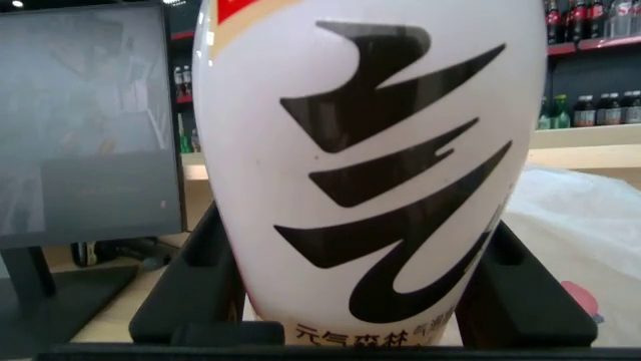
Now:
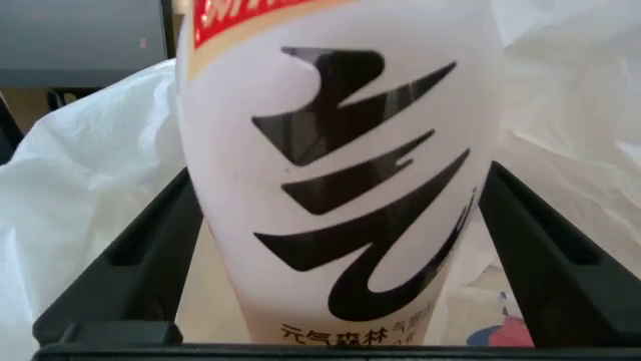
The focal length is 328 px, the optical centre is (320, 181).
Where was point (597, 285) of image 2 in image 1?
on the gripper
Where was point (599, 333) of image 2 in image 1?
on the gripper
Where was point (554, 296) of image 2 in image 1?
on the gripper
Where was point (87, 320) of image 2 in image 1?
on the gripper
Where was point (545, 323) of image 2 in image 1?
on the gripper
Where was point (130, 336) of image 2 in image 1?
out of view
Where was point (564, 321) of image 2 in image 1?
on the gripper
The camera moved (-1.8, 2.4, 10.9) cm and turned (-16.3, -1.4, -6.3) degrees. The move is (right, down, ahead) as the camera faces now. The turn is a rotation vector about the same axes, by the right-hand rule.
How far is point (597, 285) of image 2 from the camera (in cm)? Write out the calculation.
Match in image 1: it moves with the camera, so can't triangulate
Depth by eye ≈ 7.0 cm
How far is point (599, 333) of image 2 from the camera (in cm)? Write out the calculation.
Match in image 1: it moves with the camera, so can't triangulate
Depth by eye ≈ 6.5 cm
